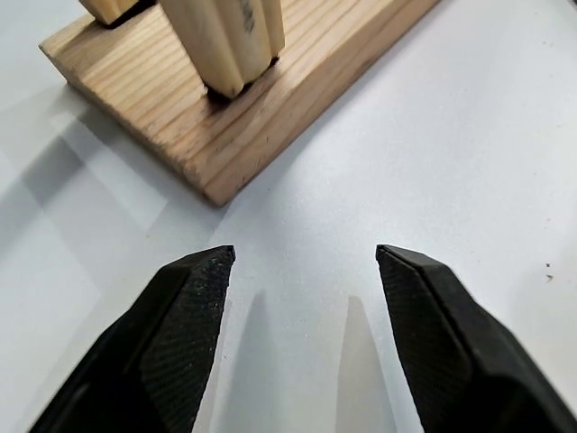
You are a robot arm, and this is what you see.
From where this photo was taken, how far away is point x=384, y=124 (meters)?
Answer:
Roughly 0.156 meters.
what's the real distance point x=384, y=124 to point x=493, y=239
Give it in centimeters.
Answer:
Around 8.2 centimeters.
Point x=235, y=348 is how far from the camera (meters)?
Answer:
0.110 meters from the camera.
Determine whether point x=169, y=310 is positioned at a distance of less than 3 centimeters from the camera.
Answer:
No.
